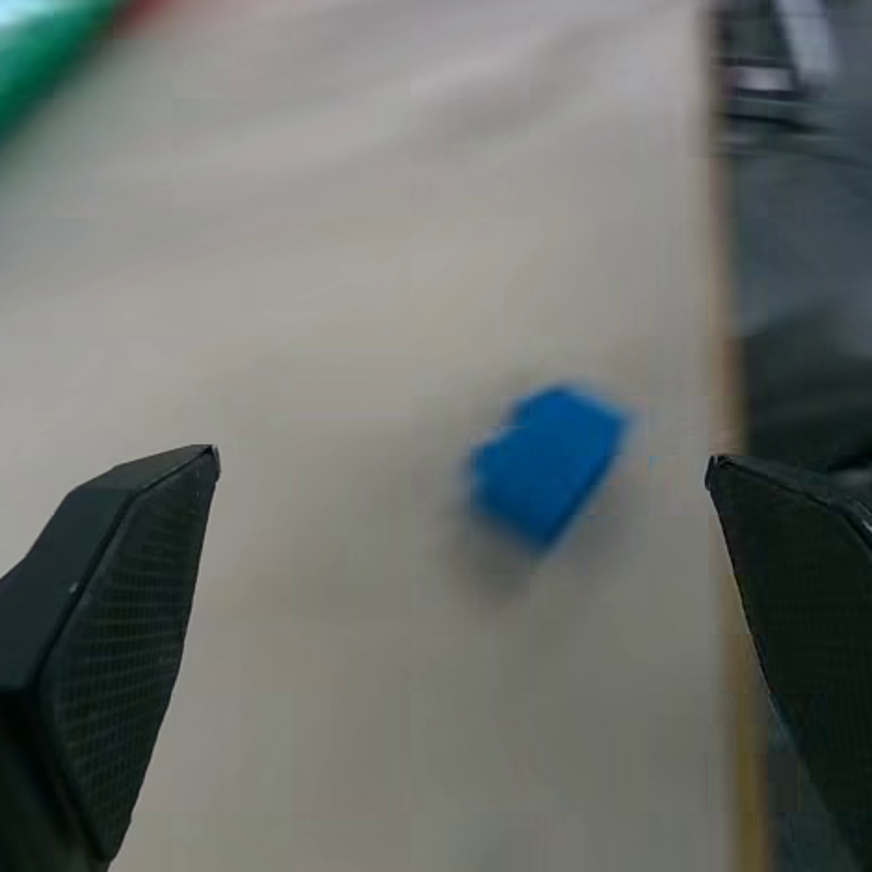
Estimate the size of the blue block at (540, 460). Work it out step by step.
Physical size ≈ 3.5 cm
Edges: (492, 522), (591, 397)
Apparent size = √((591 - 492)² + (522 - 397)²) = 159 px
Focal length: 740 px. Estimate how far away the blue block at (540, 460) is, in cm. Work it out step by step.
Distance from the camera = focal length · physical size / apparent size = 740 · 3.5 / 159 = 16.3 cm
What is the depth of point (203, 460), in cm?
9.6
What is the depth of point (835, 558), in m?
0.074
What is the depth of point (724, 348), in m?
0.192
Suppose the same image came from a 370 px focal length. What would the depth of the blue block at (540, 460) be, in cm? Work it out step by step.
Distance from the camera = focal length · physical size / apparent size = 370 · 3.5 / 159 = 8.1 cm
